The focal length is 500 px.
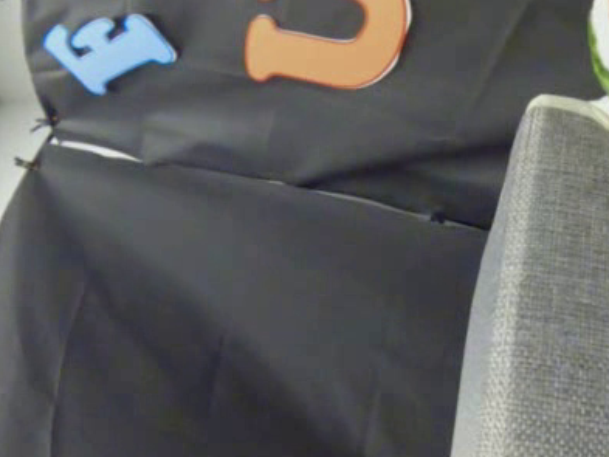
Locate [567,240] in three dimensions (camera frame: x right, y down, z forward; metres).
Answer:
(0.078, 0.003, 0.134)

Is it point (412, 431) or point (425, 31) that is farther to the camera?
point (412, 431)

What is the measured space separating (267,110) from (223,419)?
71.9 cm

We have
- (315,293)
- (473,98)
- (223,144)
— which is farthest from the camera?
(223,144)

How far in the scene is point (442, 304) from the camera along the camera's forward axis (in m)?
1.002

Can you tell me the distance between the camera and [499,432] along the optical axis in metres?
0.110

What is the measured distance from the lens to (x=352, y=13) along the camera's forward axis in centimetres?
76.2

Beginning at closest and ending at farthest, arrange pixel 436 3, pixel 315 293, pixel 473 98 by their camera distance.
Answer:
pixel 436 3
pixel 473 98
pixel 315 293

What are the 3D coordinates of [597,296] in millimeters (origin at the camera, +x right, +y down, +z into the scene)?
(82, 21, 122)

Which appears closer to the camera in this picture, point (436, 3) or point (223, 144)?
point (436, 3)

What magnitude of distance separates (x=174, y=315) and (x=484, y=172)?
75.6 centimetres

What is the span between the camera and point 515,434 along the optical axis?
10.8cm

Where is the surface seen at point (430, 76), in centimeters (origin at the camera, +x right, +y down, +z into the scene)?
(18.3, -30.1, 81.4)

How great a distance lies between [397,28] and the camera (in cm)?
75.5

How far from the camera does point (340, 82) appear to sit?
2.975 ft

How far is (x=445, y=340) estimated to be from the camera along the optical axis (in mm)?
967

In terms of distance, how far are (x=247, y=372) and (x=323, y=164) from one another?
20.69 inches

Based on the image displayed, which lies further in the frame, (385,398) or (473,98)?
(385,398)

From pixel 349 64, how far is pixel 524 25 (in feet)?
1.028

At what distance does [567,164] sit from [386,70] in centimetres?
74.7

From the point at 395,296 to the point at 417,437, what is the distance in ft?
1.095

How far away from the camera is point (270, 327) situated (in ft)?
3.456

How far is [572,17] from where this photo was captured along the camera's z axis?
596 millimetres
